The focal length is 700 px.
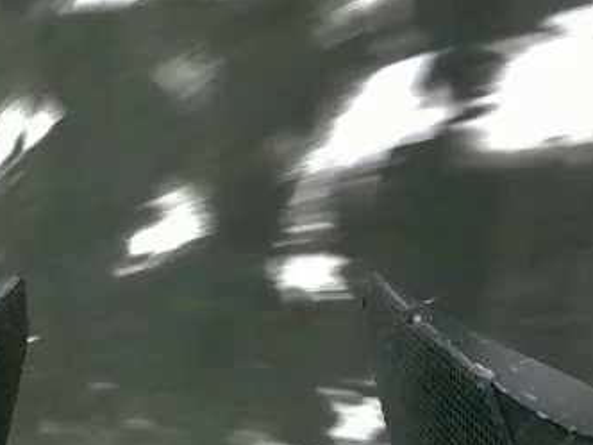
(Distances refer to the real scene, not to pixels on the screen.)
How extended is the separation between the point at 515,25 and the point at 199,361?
133mm

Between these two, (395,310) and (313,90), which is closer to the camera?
(395,310)

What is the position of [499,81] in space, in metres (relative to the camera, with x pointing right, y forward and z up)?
(0.055, 0.200, 0.039)

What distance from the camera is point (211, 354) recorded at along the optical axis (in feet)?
0.700

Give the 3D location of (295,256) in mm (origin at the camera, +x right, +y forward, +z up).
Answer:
(-1, 210, -10)

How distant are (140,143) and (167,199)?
2.0 centimetres

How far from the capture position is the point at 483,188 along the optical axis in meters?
0.201

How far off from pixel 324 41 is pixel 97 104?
0.077 metres

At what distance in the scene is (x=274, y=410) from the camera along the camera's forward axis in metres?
0.211

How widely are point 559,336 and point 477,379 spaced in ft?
0.388

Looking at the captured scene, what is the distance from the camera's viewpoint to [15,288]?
135 mm

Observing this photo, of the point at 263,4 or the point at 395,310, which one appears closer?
the point at 395,310

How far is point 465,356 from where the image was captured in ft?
0.339

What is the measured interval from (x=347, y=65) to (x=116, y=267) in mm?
96

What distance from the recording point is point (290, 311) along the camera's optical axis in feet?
0.687

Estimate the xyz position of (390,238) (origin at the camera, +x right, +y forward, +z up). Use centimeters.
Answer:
(2.6, 20.6, -0.4)

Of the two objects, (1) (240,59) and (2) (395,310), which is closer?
(2) (395,310)

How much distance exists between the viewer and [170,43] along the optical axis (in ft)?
0.723

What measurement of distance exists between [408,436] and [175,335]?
107 millimetres

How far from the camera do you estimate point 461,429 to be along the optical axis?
100mm

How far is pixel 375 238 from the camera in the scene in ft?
0.677
